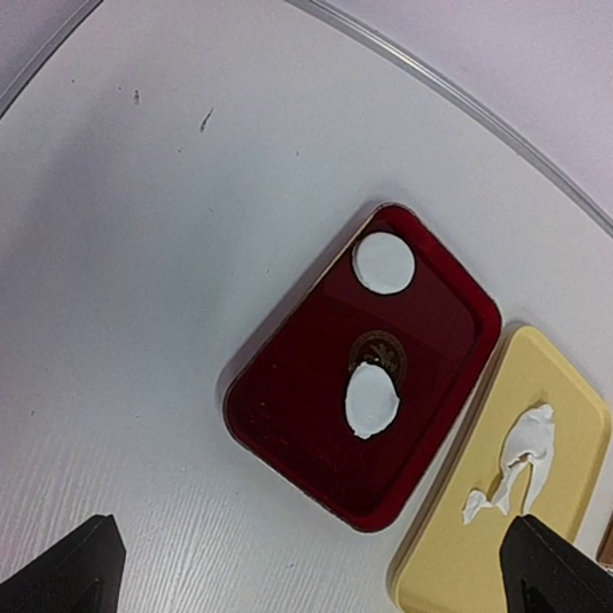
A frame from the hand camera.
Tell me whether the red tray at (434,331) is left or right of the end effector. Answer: Right for the red tray at (434,331).
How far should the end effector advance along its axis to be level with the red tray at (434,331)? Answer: Approx. 28.8 cm.
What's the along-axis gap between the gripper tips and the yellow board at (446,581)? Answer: Roughly 15.6 cm.
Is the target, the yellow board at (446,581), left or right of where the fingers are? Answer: The answer is right.
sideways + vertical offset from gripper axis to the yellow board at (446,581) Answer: You'd move 11.8 cm to the right and 29.0 cm down.
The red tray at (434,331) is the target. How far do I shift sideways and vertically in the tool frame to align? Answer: The alignment correction needed for the red tray at (434,331) in the gripper's own frame is 10.2 cm to the right and 9.7 cm down.
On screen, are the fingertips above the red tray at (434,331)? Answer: No.
